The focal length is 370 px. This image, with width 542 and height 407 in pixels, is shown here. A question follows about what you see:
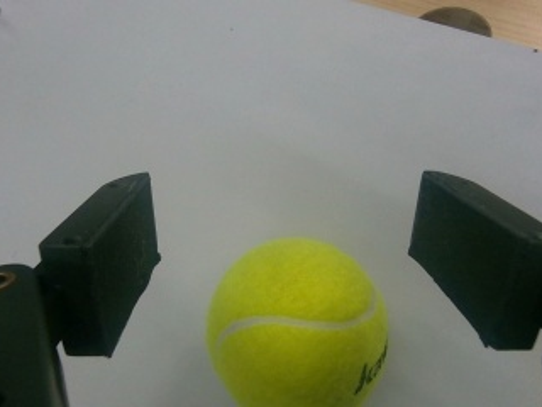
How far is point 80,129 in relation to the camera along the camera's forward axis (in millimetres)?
240

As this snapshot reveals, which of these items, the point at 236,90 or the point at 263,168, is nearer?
the point at 263,168

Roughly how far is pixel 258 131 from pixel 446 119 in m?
0.10

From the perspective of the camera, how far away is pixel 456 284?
89mm

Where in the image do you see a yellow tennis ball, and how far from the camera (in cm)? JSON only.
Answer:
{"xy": [298, 323], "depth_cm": 11.0}

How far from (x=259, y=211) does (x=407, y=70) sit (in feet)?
0.39

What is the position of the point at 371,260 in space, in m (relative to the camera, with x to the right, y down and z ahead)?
(0.048, 0.027, 0.177)

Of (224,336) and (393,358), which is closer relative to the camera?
(224,336)

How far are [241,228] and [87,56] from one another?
0.614 ft

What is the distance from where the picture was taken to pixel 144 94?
24.3cm

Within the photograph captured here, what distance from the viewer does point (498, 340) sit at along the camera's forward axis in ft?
0.26

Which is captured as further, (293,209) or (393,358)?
(293,209)

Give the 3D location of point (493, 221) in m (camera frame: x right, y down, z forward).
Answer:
(0.046, 0.004, 0.077)

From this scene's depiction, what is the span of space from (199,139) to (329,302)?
142 millimetres

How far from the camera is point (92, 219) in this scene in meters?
0.08

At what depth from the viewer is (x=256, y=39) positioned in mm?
246

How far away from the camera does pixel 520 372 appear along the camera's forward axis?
5.92 inches

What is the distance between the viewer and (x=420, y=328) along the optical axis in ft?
0.53
